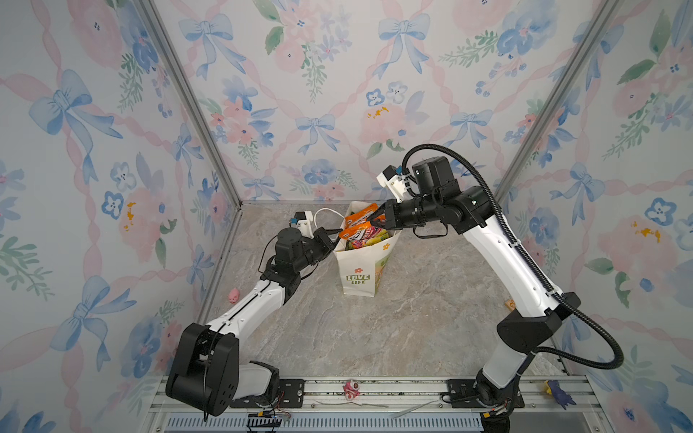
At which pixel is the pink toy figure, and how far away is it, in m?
(351, 388), 0.720 m
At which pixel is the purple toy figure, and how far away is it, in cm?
(553, 388), 74.8 cm
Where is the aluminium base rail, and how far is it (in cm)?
(386, 405), 74.0 cm
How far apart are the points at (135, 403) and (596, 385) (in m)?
1.235
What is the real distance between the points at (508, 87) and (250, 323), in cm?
102.2
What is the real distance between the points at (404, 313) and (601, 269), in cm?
55.9
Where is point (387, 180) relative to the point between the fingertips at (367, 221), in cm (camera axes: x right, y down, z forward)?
4.3, -9.1, -5.5
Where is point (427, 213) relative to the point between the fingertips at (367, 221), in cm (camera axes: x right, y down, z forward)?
11.6, -1.2, -11.7
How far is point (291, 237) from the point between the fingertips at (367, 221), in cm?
19.0
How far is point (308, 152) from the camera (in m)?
1.079
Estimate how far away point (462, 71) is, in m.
0.848
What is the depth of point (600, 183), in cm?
73.6
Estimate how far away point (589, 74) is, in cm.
78.6
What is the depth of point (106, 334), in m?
0.590
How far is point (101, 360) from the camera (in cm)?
58.4
